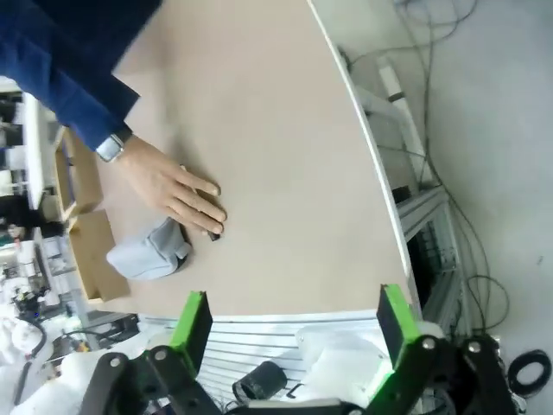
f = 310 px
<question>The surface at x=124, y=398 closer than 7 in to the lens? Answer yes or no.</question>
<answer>Yes.</answer>
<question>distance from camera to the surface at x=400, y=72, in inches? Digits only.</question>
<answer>41</answer>
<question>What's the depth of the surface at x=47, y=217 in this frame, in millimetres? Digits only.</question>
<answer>2157</answer>
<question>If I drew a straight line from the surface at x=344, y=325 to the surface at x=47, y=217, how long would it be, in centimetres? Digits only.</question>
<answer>267</answer>
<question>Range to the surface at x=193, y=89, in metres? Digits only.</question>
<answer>0.46</answer>
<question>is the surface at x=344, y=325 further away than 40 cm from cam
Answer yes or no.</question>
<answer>Yes.</answer>
